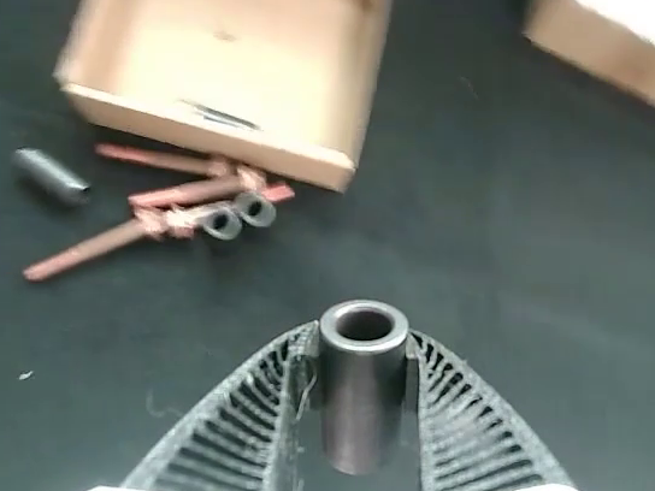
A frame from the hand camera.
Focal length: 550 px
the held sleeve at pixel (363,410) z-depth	5 in.
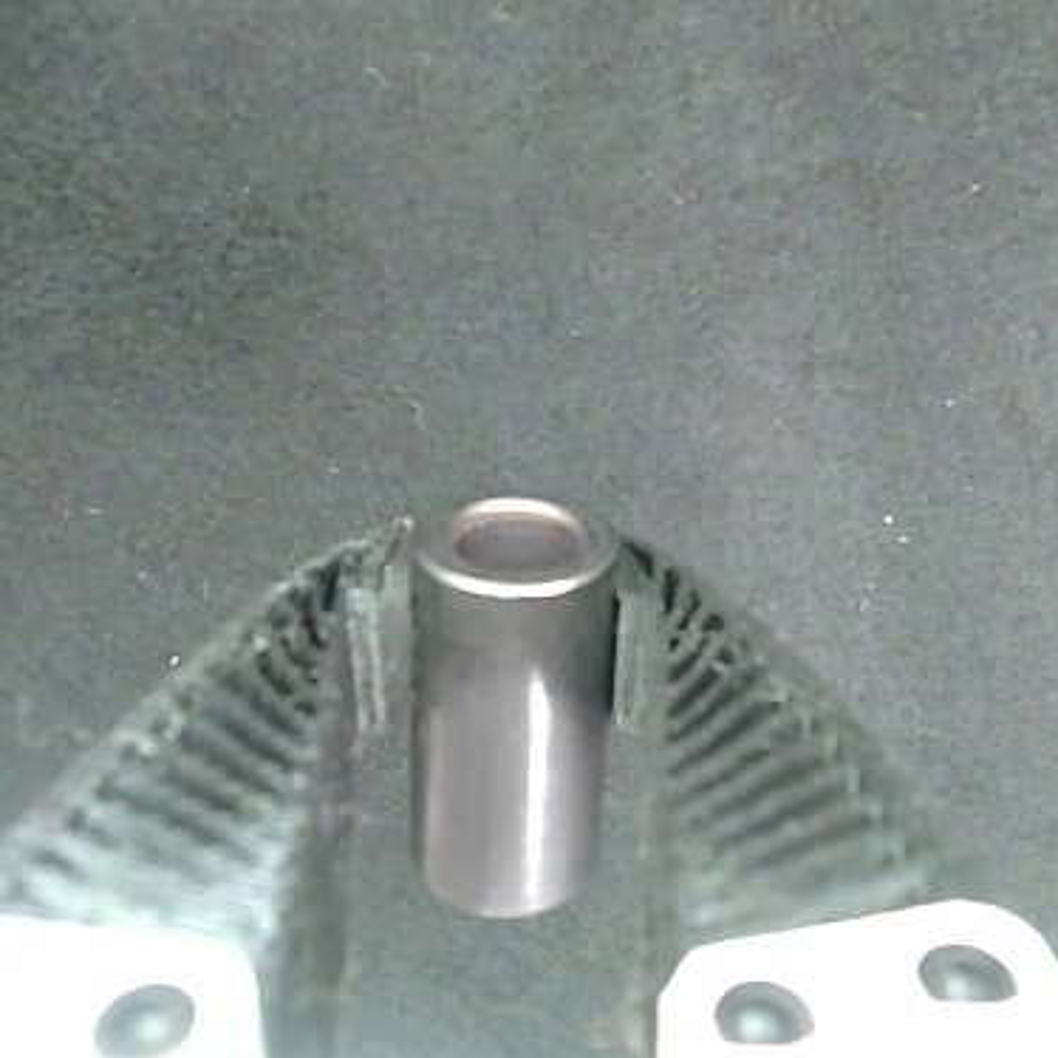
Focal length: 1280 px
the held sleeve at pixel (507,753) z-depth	5 in.
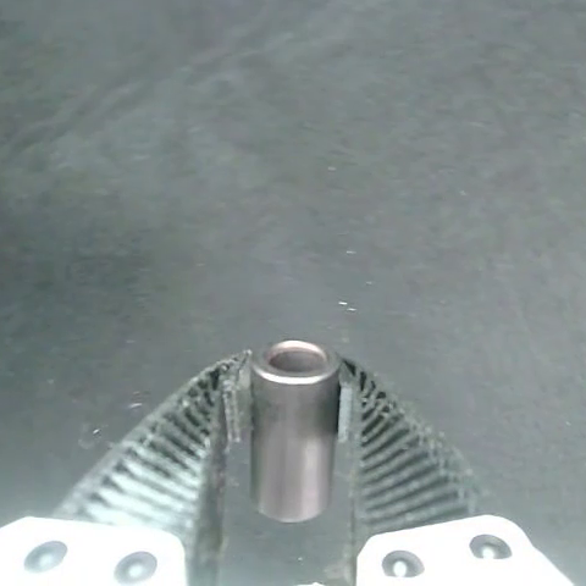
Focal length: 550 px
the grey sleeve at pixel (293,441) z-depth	5 in.
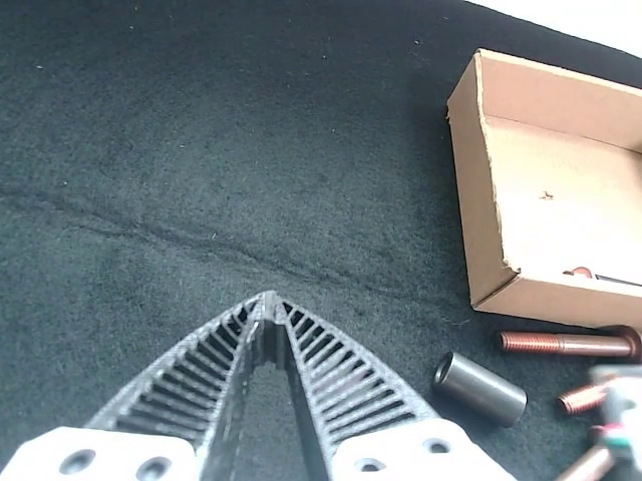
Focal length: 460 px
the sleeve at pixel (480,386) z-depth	7 in.
